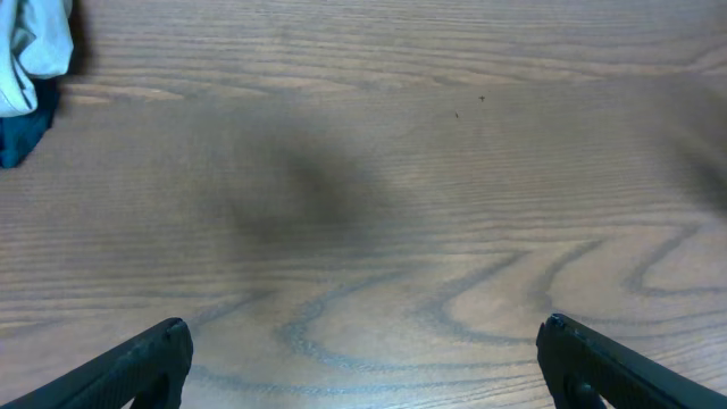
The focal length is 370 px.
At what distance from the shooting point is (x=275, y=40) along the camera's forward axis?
1.205ft

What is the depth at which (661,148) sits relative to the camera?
39.2 cm

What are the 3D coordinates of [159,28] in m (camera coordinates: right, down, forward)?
(-0.200, -0.171, 0.353)

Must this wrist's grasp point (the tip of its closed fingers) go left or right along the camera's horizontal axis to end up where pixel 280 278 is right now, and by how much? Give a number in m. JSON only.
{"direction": "left", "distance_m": 0.067}

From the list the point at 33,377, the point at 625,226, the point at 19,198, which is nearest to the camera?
the point at 33,377

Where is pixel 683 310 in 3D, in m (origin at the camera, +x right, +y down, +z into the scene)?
(0.284, 0.094, 0.328)

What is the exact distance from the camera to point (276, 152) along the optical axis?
32.5 centimetres

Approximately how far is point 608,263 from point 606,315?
0.158 ft

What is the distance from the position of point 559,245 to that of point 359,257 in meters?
0.183

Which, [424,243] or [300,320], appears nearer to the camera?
[300,320]

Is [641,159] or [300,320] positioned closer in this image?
[300,320]

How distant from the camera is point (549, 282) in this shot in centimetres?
31.9

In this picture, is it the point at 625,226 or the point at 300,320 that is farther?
the point at 625,226

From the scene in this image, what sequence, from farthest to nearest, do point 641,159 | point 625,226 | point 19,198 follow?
point 641,159, point 625,226, point 19,198

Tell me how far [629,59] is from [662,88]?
4.9cm

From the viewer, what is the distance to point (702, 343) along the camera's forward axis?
0.319 meters

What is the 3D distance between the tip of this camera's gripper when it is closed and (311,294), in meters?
0.199

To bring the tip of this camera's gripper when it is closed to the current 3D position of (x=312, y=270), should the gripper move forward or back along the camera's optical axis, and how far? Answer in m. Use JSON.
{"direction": "forward", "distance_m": 0.198}

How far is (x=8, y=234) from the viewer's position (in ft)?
0.888

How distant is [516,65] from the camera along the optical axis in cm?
40.3

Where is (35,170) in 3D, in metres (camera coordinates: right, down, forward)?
(-0.262, -0.028, 0.289)

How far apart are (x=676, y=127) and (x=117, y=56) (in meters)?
0.581

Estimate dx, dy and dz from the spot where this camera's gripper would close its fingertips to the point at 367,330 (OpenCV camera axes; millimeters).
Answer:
(2, 62, 188)

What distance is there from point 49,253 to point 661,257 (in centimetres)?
51.9

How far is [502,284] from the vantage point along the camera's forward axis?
31.2cm

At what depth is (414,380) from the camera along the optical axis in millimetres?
276

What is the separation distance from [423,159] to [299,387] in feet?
0.709
